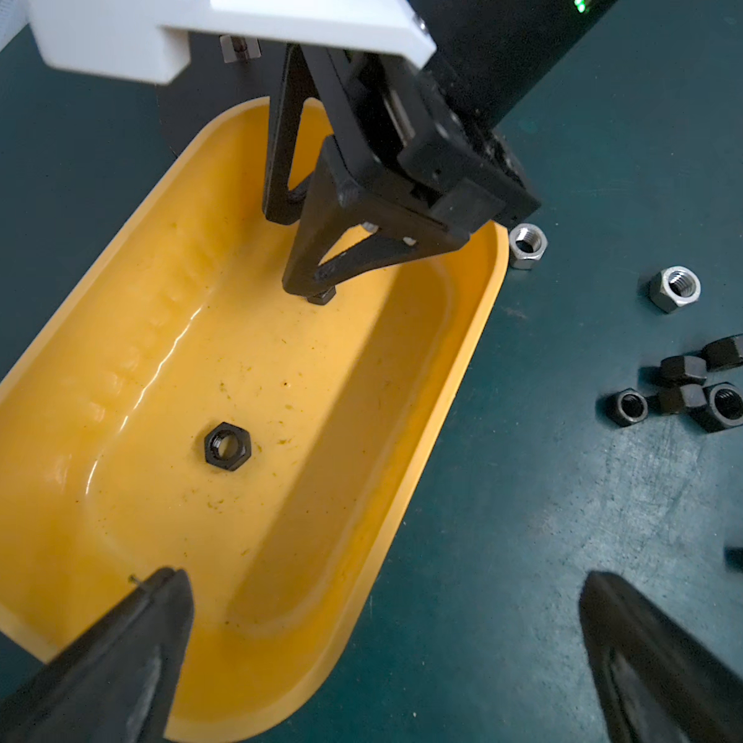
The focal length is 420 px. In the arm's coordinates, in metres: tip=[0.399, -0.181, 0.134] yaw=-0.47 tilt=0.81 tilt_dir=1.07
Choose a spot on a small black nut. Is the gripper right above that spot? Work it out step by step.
Small black nut: pixel (724, 413)
Going straight down, the gripper lands at: (381, 567)
Gap right in the image ≈ 0.195 m
Gap up in the image ≈ 0.067 m
Image right, in the arm's axes = (cos(yaw), sin(yaw)) = (cos(-0.47), sin(-0.47)) = (0.892, -0.453)
Image up, in the arm's axes = (-sin(yaw), cos(yaw)) = (0.453, 0.892)
Move = gap right * image right + gap up * image up = 0.195 * (0.892, -0.453) + 0.067 * (0.453, 0.892) = (0.204, -0.029) m
New position = tip + move = (0.399, -0.181) + (0.204, -0.029) = (0.603, -0.210) m
Length of the move = sqrt(0.204^2 + (-0.029)^2) = 0.206 m
Lined up (within 0.02 m)? 0.206 >= 0.02, so no
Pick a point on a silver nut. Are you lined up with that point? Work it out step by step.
Silver nut: pixel (675, 287)
Going straight down, the gripper lands at: (381, 567)
Gap right in the image ≈ 0.184 m
Gap up in the image ≈ 0.143 m
Image right, in the arm's axes = (cos(yaw), sin(yaw)) = (cos(-0.47), sin(-0.47)) = (0.892, -0.453)
Image up, in the arm's axes = (-sin(yaw), cos(yaw)) = (0.453, 0.892)
Move = gap right * image right + gap up * image up = 0.184 * (0.892, -0.453) + 0.143 * (0.453, 0.892) = (0.229, 0.044) m
New position = tip + move = (0.399, -0.181) + (0.229, 0.044) = (0.628, -0.137) m
Length of the move = sqrt(0.229^2 + 0.044^2) = 0.233 m
Lined up (within 0.02 m)? 0.233 >= 0.02, so no
